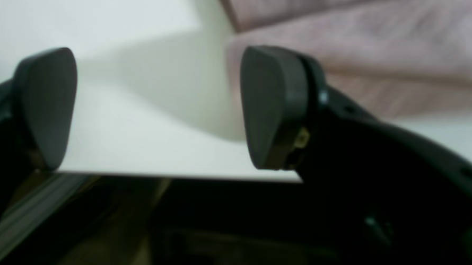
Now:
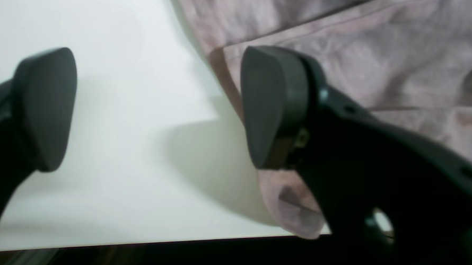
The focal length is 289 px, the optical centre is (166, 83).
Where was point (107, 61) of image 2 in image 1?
out of view
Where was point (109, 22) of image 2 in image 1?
out of view
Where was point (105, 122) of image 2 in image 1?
[154, 50]
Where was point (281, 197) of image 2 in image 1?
hidden
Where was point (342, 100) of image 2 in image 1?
on the gripper
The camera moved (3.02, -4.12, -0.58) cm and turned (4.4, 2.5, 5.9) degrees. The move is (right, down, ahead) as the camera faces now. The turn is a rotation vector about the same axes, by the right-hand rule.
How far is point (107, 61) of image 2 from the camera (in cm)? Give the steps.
Same point in image 1: out of view, so can't triangulate
Estimated depth ≈ 24.1 cm
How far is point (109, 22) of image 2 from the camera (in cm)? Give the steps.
Same point in image 1: out of view, so can't triangulate
Estimated depth ≈ 23.6 cm
